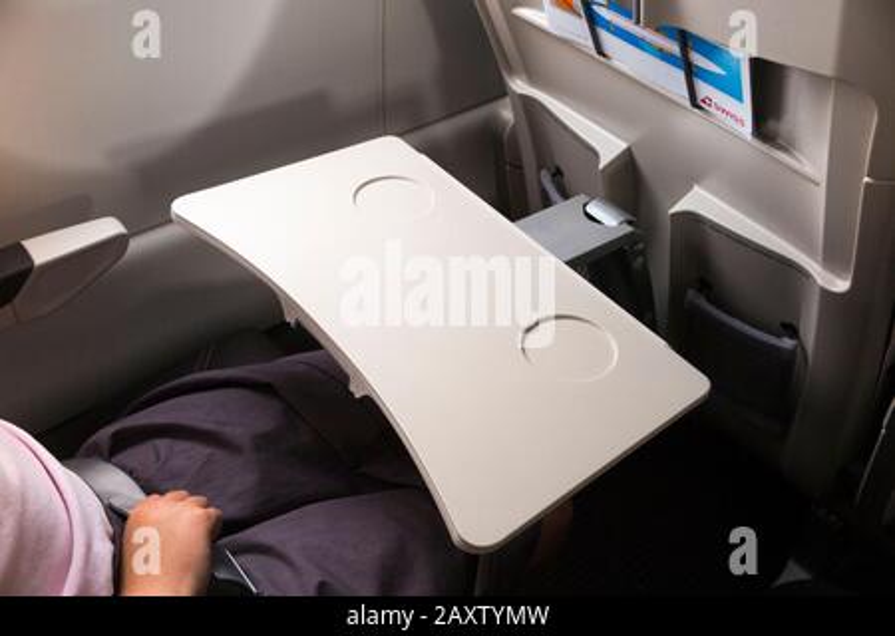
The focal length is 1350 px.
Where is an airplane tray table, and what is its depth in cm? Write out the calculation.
Pixel: (452, 372)
Edges: (249, 177), (619, 460)
Size in the image = √((619 − 249)² + (460 − 177)²) = 466 px
Real size ≈ 37.0 cm
Depth = focal length × real size ÷ size in the image = 1350 × 37.0 ÷ 466 = 107.2 cm
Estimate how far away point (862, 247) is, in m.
1.040
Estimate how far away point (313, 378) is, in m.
1.242
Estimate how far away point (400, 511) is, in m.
1.138
